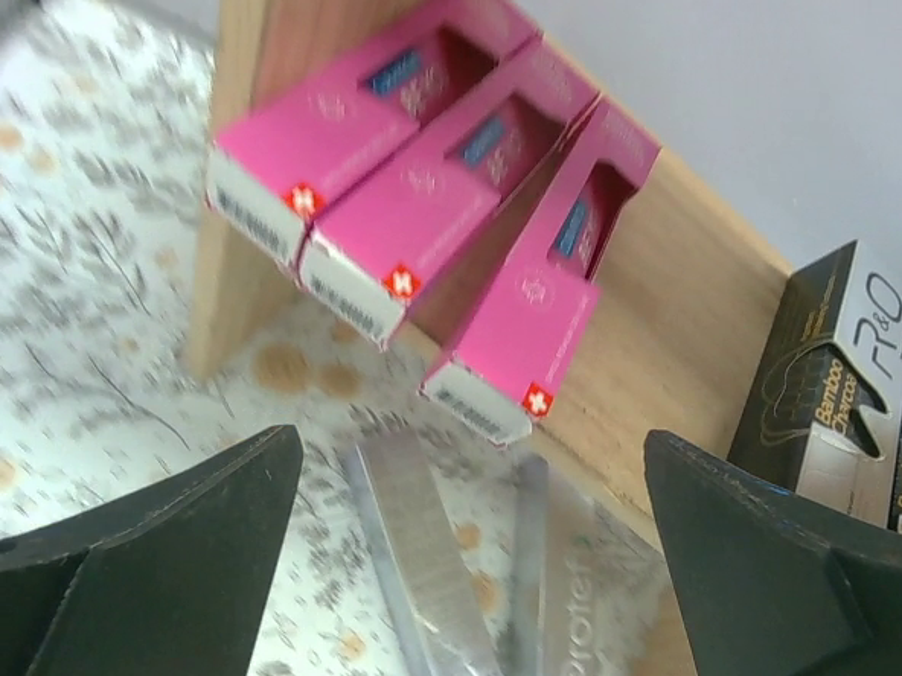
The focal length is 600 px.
Q1. how much do we shift the wrist sideways to center the fingers on the pink Curaprox toothpaste box seen at (285, 160)
Tell me briefly.
A1. 56mm to the left, roughly.

Q2. How far should you strafe to line up with the silver toothpaste box seen at (424, 577)? Tell me briefly.
A2. 30mm to the left to line up with the silver toothpaste box seen at (424, 577).

Q3. The silver toothpaste box seen at (424, 577) — how far ahead of the fingertips along the approach axis? Tell me briefly.
A3. 53mm.

Q4. The pink Curaprox toothpaste box seen at (285, 160): how far in front of the fingers, along the direction the hand points? Tell me briefly.
A4. Roughly 79mm ahead of the tips.

